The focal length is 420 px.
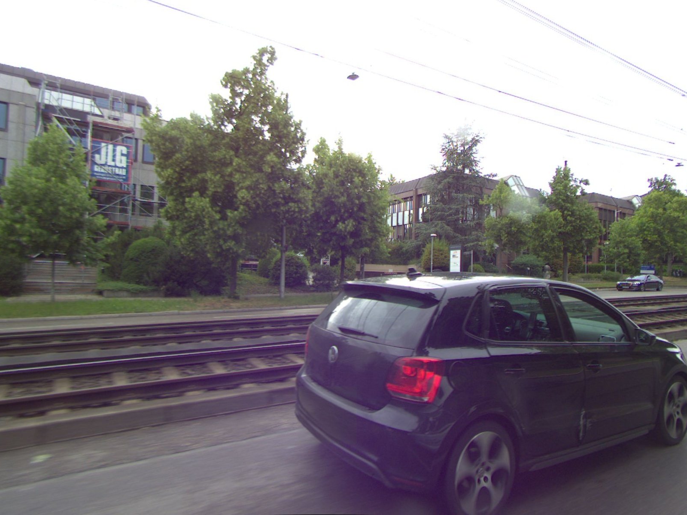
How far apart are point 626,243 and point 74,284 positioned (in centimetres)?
4673

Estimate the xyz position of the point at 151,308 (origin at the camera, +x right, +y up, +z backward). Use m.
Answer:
(-7.61, -1.93, -16.38)

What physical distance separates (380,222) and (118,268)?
14.4 meters

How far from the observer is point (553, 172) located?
3848 cm

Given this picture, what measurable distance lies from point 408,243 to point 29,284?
3780cm

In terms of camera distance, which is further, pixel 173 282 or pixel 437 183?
pixel 437 183

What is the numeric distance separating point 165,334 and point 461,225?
124 feet

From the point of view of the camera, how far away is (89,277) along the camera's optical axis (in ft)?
80.4

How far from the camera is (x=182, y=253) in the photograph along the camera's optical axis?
19696mm

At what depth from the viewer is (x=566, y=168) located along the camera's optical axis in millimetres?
38337

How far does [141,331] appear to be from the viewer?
358 inches

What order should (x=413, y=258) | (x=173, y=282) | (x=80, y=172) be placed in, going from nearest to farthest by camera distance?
(x=80, y=172)
(x=173, y=282)
(x=413, y=258)

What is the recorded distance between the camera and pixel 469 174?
140 feet

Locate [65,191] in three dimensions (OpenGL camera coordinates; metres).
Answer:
(-11.13, 2.55, -16.50)

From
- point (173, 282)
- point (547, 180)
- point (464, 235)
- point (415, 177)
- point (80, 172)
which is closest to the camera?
point (80, 172)

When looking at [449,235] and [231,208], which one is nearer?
[231,208]

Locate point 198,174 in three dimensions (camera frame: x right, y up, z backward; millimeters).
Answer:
(-6503, 3597, -18683)

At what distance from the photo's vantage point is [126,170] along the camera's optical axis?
27.3m

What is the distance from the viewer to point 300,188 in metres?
19.4

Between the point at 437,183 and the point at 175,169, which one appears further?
the point at 437,183

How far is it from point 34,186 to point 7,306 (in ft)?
14.2

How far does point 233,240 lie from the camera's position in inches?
715

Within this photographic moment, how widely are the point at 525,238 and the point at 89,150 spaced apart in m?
30.9
